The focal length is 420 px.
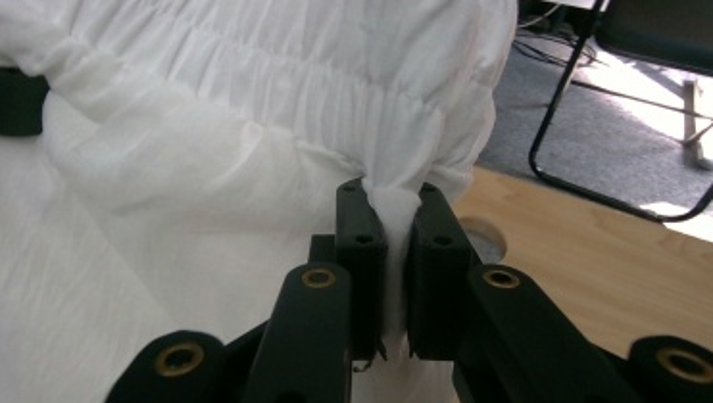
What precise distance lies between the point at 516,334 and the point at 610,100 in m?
1.774

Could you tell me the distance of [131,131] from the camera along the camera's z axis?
0.125m

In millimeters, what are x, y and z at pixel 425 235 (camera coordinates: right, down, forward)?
(13, 6, 79)

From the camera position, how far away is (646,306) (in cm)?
29.9

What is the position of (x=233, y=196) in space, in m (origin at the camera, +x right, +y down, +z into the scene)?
(-0.034, -0.001, 0.113)

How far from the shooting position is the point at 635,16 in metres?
1.008

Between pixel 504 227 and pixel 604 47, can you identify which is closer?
pixel 504 227

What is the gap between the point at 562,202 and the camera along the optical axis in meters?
0.365

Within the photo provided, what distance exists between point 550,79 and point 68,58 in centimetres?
176.5

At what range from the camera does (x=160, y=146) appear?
121mm

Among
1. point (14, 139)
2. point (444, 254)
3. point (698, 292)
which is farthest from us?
point (698, 292)

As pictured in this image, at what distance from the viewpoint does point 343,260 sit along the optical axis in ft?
0.253

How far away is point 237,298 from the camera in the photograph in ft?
0.389

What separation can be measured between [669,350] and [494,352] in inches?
0.89

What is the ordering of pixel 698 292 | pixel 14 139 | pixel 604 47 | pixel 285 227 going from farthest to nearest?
pixel 604 47 > pixel 698 292 > pixel 14 139 > pixel 285 227

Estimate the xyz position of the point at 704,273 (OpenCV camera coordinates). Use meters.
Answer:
(0.259, 0.054, 0.318)

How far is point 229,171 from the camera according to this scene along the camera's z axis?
0.370ft

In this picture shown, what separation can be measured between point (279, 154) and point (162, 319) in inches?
2.37

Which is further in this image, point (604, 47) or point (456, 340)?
point (604, 47)

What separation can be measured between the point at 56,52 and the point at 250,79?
0.067 metres

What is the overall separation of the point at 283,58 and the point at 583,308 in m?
0.279

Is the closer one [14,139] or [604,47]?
[14,139]

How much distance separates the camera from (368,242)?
79mm
